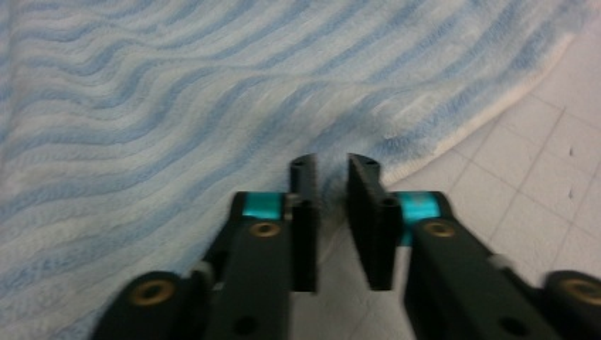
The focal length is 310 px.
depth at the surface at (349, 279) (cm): 10.1
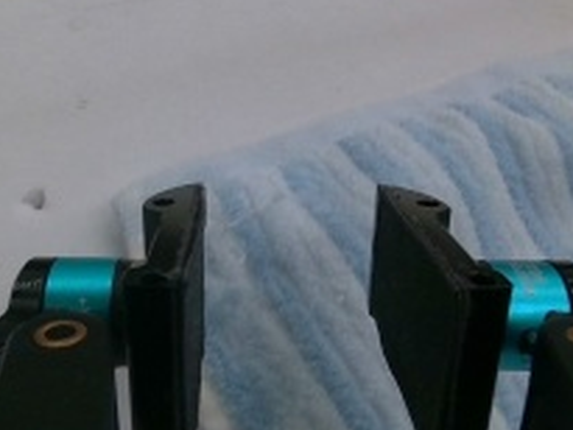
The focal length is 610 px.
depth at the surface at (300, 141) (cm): 17.0
